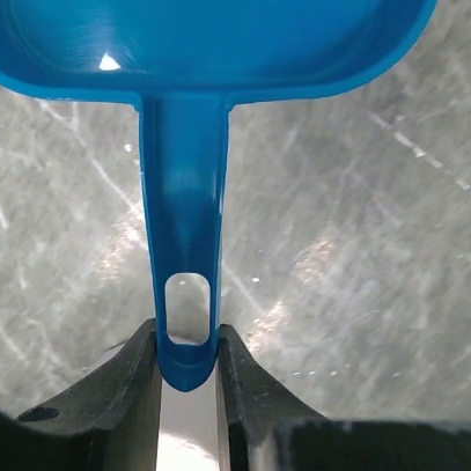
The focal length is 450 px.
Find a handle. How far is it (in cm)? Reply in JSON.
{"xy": [183, 126], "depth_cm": 10.7}
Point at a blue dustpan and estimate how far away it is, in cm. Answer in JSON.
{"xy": [183, 60], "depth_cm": 11.9}
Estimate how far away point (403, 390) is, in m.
0.325
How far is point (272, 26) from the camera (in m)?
0.118
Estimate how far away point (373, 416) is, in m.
0.333
